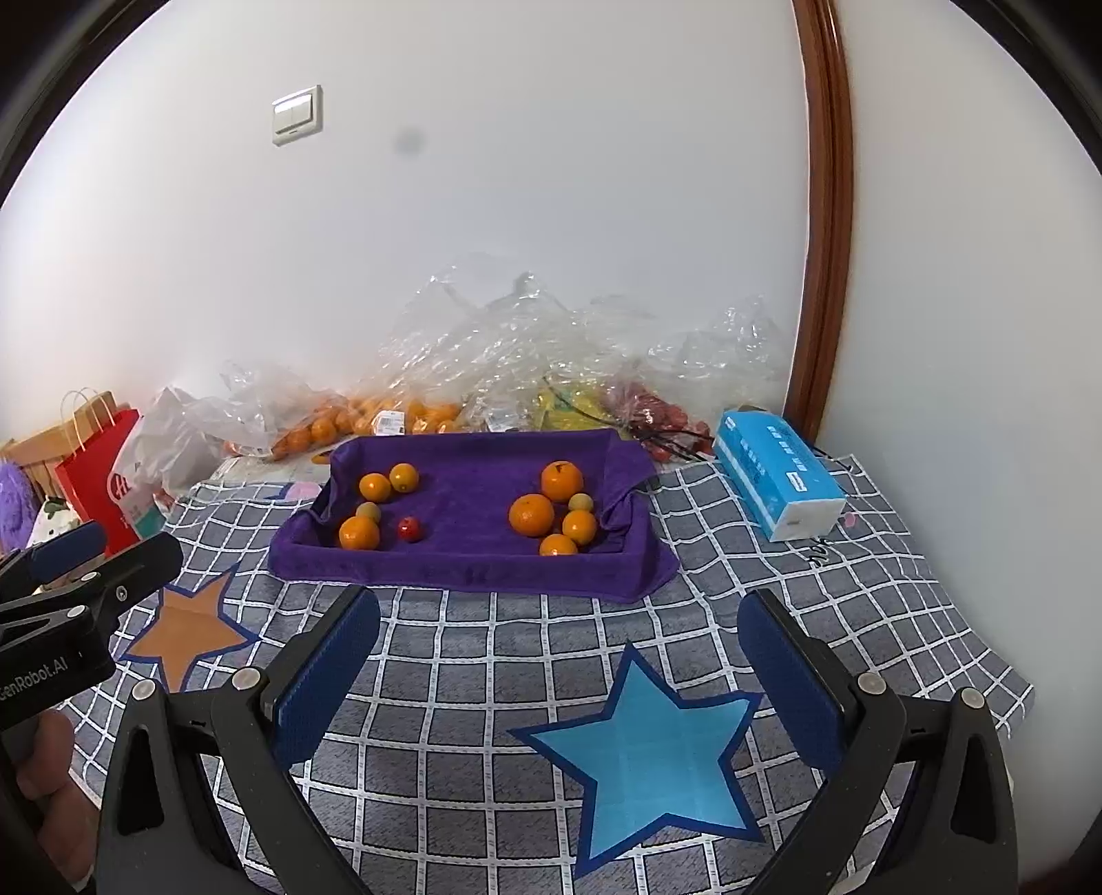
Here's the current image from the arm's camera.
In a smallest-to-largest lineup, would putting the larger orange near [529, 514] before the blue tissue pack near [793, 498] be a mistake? no
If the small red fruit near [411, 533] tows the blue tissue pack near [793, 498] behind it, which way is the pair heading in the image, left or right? left
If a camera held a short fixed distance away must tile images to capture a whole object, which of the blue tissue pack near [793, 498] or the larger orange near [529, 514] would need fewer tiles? the larger orange
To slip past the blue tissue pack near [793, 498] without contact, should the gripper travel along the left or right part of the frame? left
